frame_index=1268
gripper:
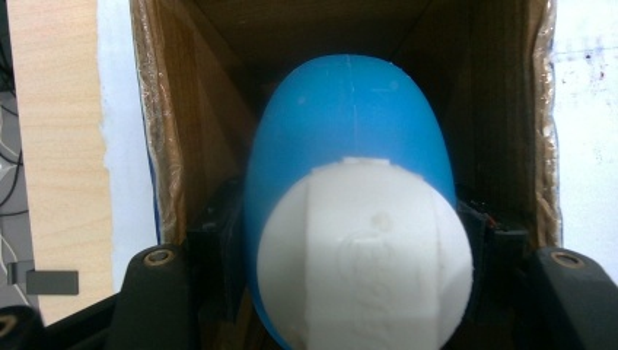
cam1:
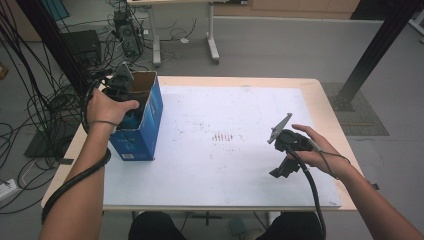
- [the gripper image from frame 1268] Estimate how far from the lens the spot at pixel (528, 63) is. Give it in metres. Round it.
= 0.07
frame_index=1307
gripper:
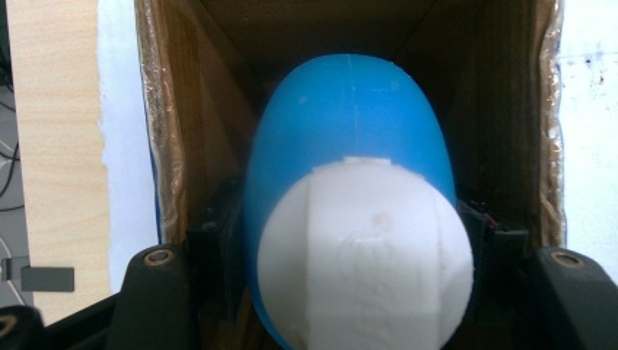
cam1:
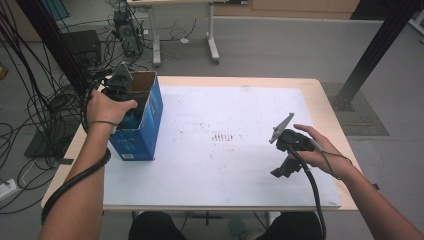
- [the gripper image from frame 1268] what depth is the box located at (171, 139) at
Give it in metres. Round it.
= 0.08
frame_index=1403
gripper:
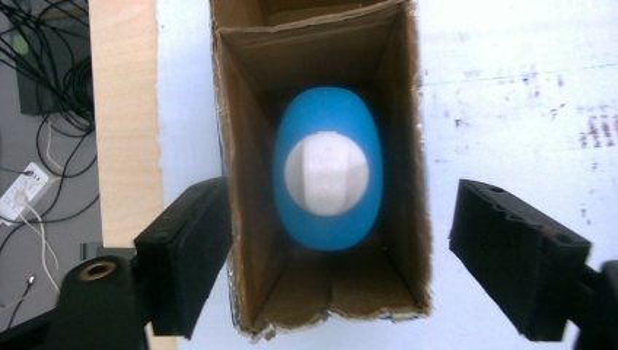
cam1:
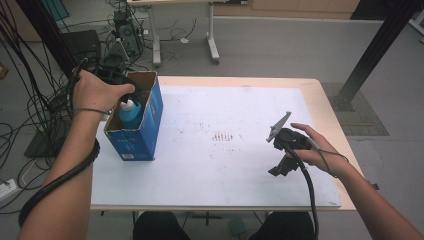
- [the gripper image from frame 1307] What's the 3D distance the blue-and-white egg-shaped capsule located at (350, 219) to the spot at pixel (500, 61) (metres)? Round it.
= 0.07
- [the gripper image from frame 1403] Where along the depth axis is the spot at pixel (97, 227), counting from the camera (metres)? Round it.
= 0.96
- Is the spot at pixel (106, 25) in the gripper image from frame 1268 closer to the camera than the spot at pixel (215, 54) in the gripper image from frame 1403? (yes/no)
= no
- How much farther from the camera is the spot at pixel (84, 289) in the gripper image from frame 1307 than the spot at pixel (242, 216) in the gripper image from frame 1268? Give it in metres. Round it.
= 0.18
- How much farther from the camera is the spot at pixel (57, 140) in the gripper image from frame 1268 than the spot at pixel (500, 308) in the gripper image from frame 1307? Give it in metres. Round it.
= 0.19
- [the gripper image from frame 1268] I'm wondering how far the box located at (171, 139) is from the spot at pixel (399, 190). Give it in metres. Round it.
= 0.06
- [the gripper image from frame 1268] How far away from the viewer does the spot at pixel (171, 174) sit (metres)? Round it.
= 0.08
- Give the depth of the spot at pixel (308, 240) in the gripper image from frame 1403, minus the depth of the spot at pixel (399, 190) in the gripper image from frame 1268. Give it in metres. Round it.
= 0.08
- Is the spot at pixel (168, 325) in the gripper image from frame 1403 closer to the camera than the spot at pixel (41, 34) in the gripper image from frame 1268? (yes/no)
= yes
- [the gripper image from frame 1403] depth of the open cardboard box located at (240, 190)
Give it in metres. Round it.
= 0.17
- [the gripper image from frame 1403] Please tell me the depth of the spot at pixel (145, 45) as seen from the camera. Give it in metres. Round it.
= 0.34
